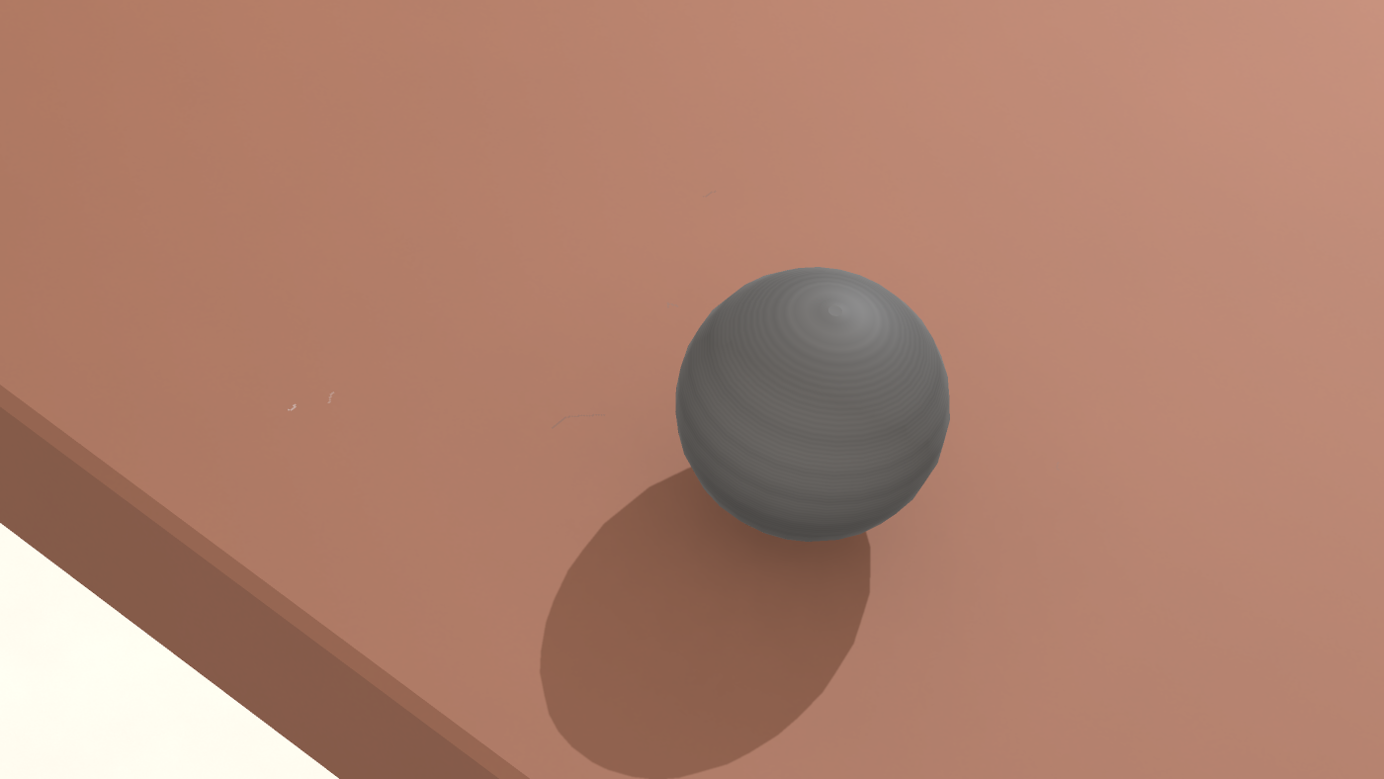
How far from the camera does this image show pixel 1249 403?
0.975 m

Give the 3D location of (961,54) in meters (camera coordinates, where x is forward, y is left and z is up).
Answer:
(1.021, -0.046, 0.057)

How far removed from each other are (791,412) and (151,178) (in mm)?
127

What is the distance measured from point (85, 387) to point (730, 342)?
104 mm

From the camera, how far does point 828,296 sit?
91.8 cm

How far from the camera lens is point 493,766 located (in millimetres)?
902

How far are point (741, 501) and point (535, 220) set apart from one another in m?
0.081

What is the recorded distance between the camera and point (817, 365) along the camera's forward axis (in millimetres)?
911

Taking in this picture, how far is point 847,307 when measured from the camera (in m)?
0.916

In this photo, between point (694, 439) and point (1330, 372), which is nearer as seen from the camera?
point (694, 439)

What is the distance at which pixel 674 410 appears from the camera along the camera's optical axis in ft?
3.134

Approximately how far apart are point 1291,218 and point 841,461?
0.128 meters

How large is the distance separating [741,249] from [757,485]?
7.6 centimetres

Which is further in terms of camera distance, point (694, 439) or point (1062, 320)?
point (1062, 320)

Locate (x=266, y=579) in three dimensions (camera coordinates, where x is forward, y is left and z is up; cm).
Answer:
(91.9, 6.5, -2.9)

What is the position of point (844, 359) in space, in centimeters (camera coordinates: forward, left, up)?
(91.1, -2.3, 0.5)

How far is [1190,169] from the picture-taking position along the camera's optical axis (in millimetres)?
1010

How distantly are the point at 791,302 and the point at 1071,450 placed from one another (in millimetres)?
68

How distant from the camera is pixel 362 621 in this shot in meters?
0.916

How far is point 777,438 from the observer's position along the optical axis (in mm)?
911
